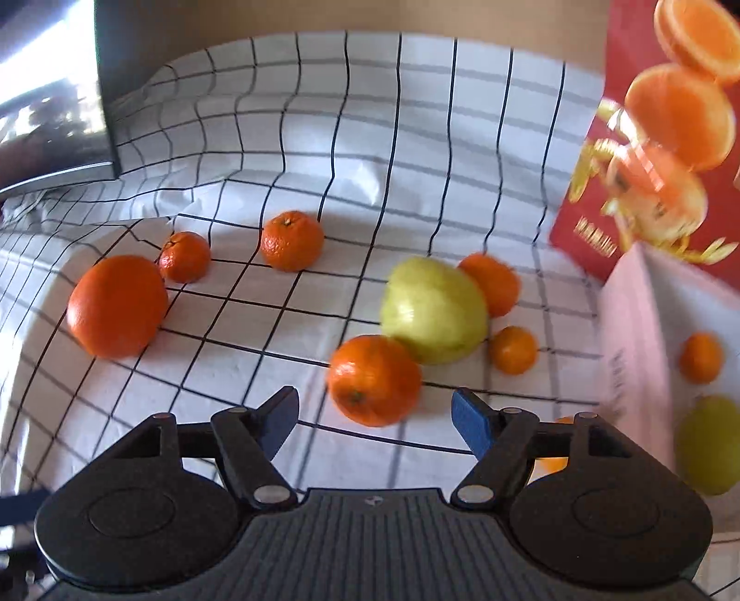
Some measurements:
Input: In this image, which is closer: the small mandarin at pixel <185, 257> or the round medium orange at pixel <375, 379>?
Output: the round medium orange
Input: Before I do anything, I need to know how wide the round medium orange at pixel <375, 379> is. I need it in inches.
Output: 1.8in
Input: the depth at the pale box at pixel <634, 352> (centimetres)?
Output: 16.0cm
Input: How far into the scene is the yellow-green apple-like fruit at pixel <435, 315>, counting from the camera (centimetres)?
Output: 17.2cm
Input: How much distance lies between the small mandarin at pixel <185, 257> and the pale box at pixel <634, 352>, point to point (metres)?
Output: 0.317m
